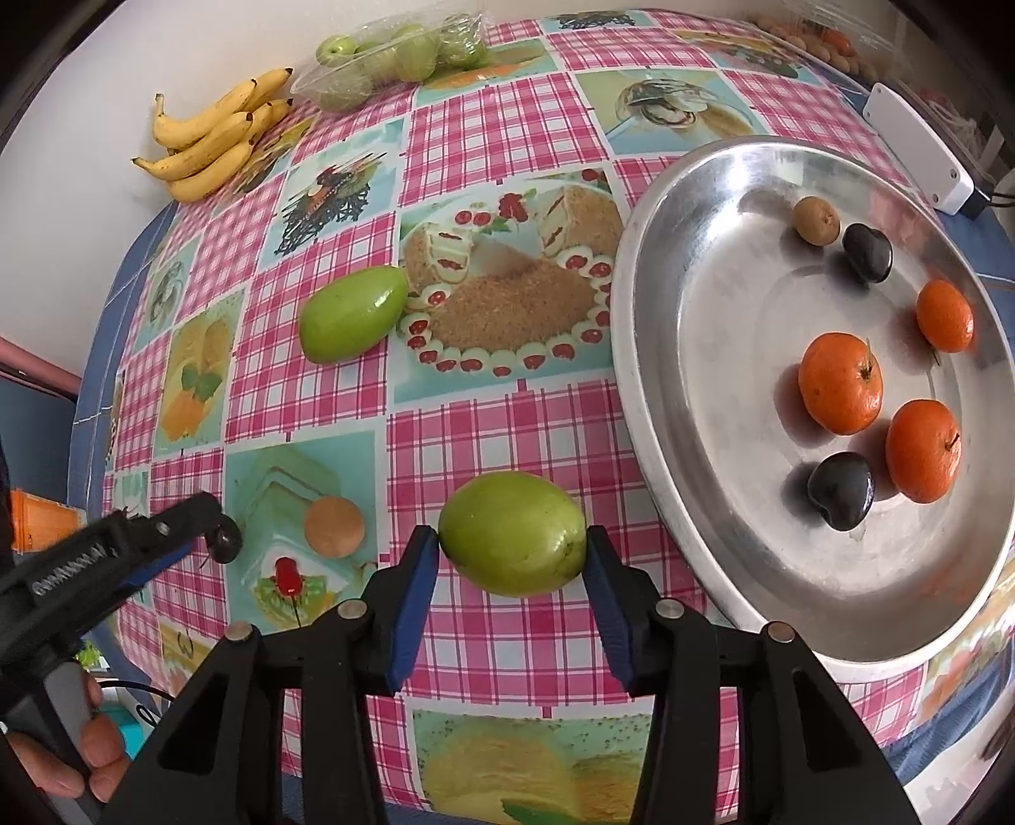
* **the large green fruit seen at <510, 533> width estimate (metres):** 0.043
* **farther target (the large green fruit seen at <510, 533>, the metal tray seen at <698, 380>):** metal tray
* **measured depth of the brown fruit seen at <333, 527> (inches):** 5.6
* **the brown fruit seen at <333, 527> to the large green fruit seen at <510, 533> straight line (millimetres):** 81
